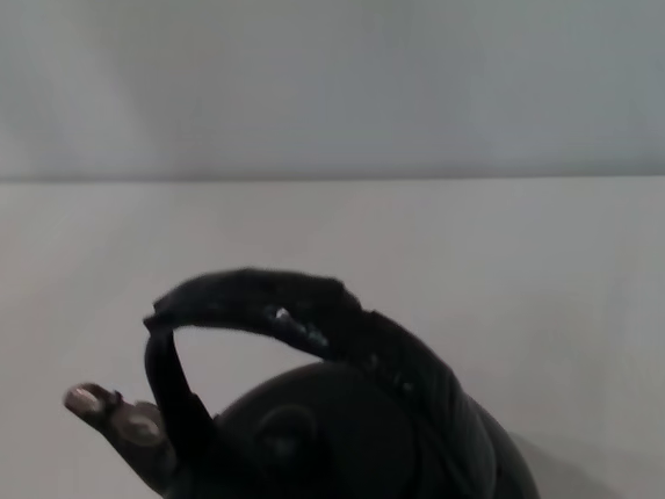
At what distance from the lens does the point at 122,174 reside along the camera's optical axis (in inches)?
25.75

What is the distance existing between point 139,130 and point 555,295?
1.269 ft

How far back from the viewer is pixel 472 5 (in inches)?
15.94

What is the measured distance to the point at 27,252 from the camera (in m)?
0.604

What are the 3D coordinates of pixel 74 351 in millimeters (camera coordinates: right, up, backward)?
(-169, -67, -461)

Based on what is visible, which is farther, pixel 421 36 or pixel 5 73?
pixel 5 73

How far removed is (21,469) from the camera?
15.30 inches

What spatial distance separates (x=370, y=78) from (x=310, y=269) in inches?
5.27

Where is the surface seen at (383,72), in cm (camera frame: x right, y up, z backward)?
(3.3, 11.5, -46.0)

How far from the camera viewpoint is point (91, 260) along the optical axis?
55.2cm

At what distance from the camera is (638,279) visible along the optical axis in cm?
35.3

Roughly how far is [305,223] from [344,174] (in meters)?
0.066

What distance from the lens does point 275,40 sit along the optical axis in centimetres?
47.7

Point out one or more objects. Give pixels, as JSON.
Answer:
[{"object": "teapot", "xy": [341, 462]}]

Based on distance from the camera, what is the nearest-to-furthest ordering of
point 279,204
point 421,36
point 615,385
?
point 615,385, point 421,36, point 279,204

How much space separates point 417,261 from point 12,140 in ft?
1.550

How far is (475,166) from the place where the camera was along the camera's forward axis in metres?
0.481

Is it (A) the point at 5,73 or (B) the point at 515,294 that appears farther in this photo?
(A) the point at 5,73
